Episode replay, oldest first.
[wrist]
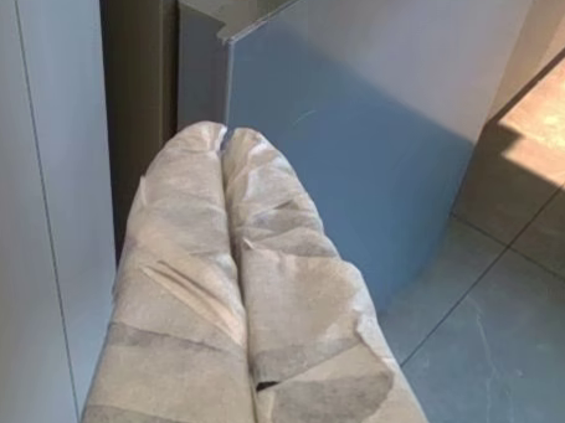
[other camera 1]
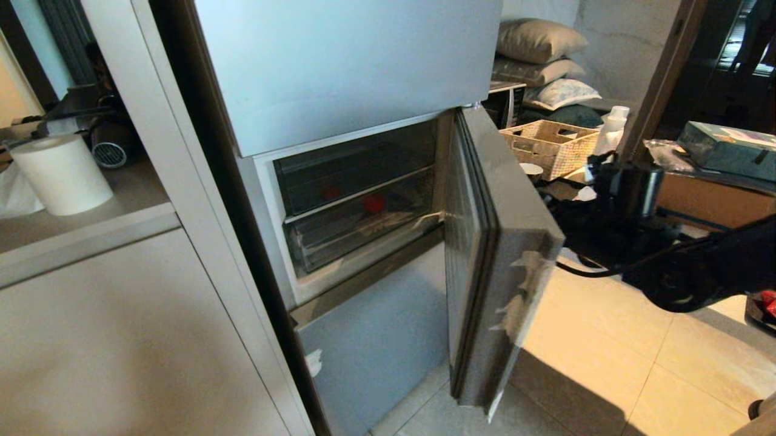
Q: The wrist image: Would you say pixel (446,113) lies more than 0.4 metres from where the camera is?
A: yes
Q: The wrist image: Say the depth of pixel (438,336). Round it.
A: 1.32 metres
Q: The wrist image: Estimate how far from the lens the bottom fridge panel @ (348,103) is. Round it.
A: 0.72 metres
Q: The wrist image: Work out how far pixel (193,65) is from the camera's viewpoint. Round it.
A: 0.54 metres
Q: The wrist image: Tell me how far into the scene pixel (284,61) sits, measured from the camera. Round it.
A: 0.58 metres
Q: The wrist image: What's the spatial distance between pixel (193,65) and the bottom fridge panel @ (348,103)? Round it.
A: 0.21 metres
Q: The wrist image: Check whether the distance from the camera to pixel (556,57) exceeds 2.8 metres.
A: no
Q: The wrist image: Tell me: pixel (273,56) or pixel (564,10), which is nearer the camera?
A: pixel (273,56)
